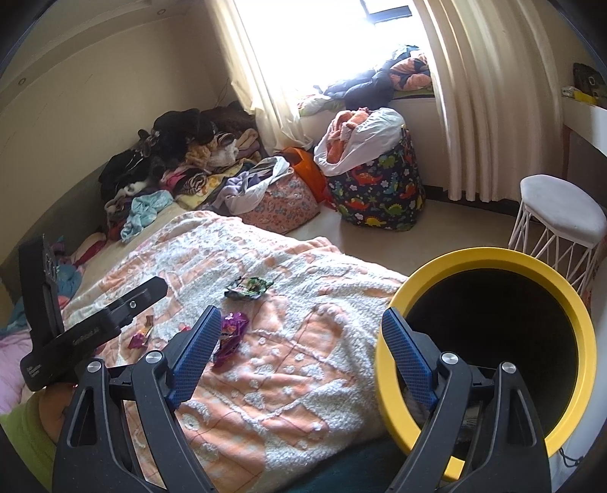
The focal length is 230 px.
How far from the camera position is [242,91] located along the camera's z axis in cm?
159.8

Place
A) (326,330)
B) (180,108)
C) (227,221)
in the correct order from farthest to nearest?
(180,108)
(227,221)
(326,330)

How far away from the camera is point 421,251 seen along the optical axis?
0.988m

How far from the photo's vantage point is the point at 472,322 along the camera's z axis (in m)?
0.250

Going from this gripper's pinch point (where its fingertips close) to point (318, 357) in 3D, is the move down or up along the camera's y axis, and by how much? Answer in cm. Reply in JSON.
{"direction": "down", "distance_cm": 8.1}

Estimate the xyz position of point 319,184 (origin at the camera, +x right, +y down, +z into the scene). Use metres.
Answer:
(0.125, -0.461, 1.634)

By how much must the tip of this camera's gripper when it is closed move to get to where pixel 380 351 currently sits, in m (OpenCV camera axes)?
(0.067, 0.053, 0.051)

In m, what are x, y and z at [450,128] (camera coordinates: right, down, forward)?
(0.680, -0.550, 0.796)

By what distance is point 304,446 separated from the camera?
0.165 m

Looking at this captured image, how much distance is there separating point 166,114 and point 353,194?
64.05 inches

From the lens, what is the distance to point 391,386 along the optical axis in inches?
6.06

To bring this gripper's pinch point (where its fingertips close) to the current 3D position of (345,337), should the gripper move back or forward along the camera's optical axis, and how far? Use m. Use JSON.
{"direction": "forward", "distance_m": 0.106}

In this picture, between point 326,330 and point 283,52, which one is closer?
point 326,330

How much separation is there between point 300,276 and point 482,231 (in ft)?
3.575

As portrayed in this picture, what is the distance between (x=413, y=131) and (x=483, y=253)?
1.131 metres

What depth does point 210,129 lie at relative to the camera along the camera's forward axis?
57.67 inches

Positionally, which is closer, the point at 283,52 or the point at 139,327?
the point at 139,327

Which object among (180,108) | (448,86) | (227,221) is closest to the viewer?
(227,221)

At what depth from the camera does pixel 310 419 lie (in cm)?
18.4

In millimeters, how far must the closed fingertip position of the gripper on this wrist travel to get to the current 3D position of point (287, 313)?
168

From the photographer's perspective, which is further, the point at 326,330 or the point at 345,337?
the point at 326,330

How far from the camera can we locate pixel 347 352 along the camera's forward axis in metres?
0.227

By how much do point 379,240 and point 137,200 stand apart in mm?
1503

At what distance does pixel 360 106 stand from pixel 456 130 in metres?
0.594

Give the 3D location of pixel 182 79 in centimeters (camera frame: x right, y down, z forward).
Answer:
(-131.2, -185.5, 179.5)

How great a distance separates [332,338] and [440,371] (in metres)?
0.194

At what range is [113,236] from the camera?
119.8cm
